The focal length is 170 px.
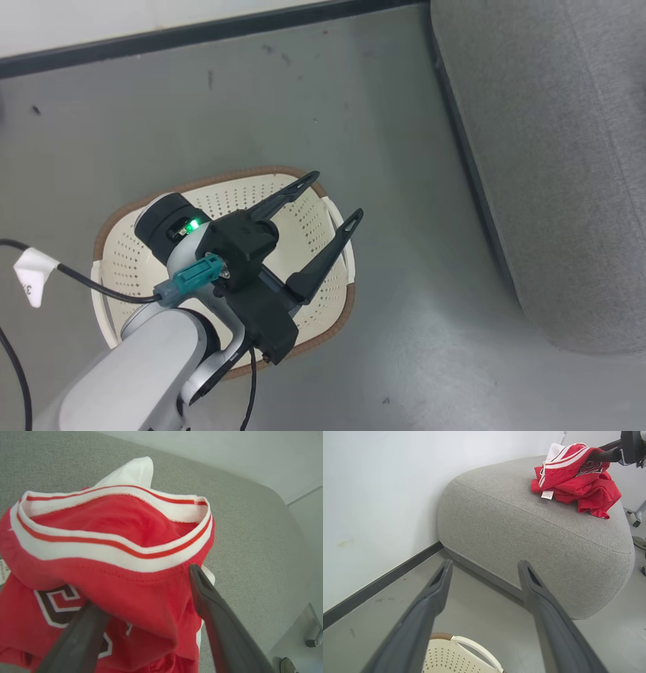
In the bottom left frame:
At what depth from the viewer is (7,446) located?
183 mm

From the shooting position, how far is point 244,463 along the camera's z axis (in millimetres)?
494

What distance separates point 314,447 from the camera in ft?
1.458

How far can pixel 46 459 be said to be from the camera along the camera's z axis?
0.655 feet

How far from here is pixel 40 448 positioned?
0.199 m

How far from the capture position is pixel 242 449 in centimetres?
44.7

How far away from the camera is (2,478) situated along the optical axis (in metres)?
0.170

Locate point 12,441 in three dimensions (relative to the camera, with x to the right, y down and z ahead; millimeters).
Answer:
(-168, -126, 187)

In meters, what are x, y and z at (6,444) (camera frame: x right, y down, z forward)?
(-0.172, -0.119, 0.183)

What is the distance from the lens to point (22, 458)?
0.609ft

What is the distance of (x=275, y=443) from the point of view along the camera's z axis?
429 mm

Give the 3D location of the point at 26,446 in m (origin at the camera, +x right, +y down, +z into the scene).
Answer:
(-0.154, -0.120, 0.191)
